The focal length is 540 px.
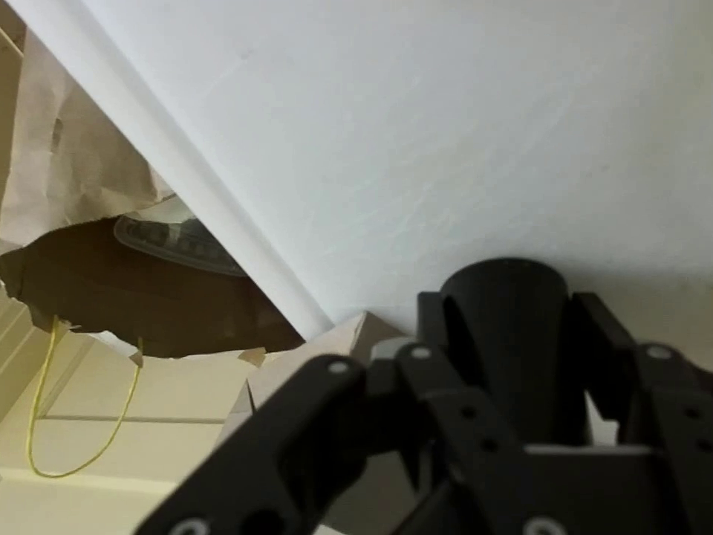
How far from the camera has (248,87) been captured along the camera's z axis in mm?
142

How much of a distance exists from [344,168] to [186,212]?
31.8cm

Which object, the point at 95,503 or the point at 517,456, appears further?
the point at 95,503

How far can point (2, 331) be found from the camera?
119.7 centimetres

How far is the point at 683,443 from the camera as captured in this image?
84 mm

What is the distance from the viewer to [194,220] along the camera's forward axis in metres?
0.53

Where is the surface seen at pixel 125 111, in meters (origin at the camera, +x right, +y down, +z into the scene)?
(-0.065, -0.044, 0.162)

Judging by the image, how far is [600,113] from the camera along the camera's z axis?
0.388ft

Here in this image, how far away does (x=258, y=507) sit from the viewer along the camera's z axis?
83mm

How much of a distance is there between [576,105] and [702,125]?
0.03m

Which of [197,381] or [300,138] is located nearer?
[300,138]

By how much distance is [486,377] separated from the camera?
13.9 centimetres

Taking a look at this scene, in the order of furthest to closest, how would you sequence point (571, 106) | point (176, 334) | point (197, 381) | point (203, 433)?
point (197, 381) > point (203, 433) > point (176, 334) > point (571, 106)

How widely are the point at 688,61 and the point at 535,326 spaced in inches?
2.87

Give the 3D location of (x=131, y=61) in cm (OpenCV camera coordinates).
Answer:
(-5.8, -5.3, 14.7)

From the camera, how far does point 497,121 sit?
0.419ft

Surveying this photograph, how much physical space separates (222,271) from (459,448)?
502 mm

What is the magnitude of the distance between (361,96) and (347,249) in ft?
0.20

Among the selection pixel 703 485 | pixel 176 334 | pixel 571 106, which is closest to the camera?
pixel 703 485

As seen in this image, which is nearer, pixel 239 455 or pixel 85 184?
pixel 239 455

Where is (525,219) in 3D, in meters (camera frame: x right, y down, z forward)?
(0.047, -0.013, 0.149)

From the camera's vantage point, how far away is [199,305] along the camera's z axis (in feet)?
1.77

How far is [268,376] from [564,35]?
19.5 centimetres
